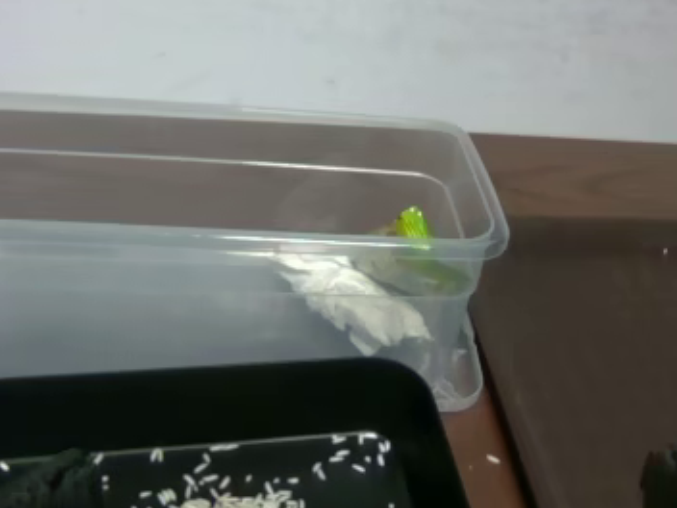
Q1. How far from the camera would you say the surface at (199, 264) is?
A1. About 0.259 m.

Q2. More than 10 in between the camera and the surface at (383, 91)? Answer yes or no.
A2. Yes.

